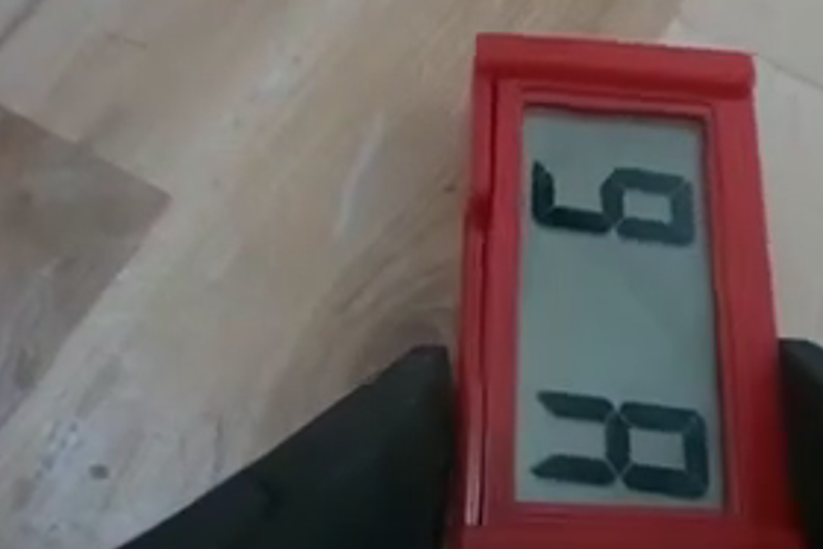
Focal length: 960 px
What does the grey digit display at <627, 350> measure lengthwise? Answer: About 0.042 m
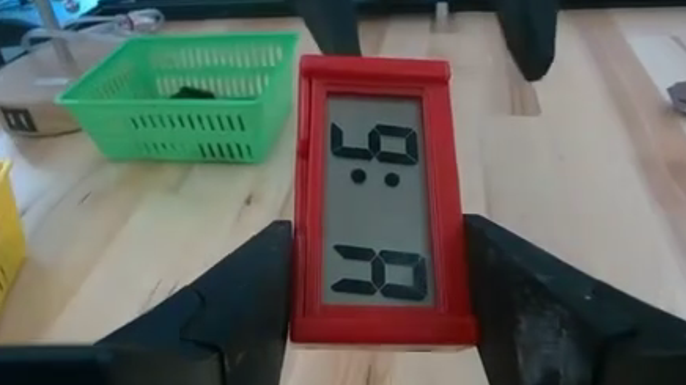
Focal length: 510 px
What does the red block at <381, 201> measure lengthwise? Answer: About 0.060 m
